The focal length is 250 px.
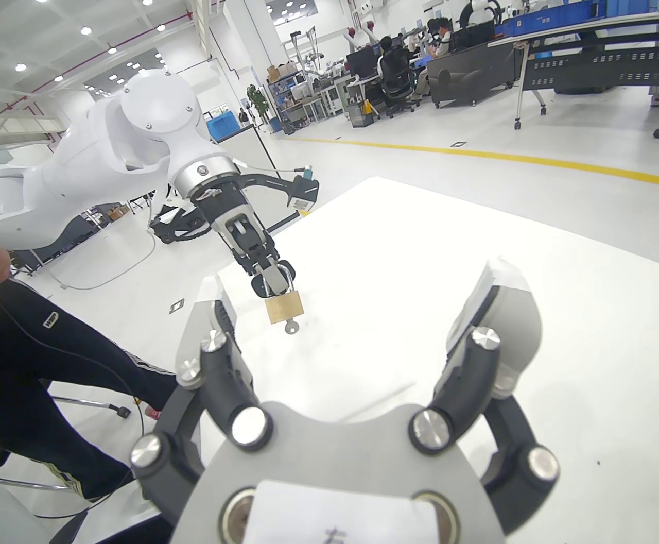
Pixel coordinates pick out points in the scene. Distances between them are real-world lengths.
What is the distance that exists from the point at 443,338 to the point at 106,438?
6.659ft

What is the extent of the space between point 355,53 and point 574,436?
596.7 centimetres

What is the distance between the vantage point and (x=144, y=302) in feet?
7.820

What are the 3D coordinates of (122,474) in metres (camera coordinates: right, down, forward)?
(-0.845, 0.865, 0.846)

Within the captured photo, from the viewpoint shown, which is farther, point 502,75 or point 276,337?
point 502,75

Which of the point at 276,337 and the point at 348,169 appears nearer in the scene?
the point at 276,337

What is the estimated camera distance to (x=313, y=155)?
4292 millimetres

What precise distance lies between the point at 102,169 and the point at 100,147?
0.026m

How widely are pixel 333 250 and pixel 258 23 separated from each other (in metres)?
6.404

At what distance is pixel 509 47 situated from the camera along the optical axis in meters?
2.948

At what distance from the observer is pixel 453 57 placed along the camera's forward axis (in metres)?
3.112

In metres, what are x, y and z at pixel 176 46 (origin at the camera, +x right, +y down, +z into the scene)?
(-3.489, -4.729, 4.992)

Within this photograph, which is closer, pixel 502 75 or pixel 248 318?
pixel 248 318

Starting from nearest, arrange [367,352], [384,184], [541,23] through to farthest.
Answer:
1. [367,352]
2. [384,184]
3. [541,23]

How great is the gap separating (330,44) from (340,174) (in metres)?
5.279

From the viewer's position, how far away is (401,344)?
313mm

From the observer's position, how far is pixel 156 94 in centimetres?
24.7

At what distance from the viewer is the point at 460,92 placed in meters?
3.261

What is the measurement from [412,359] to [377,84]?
220.96 inches

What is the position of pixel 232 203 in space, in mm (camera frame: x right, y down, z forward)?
(-119, -66, 287)

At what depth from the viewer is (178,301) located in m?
2.170

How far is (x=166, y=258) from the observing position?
10.131ft

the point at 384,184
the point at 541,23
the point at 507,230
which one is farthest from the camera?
the point at 541,23
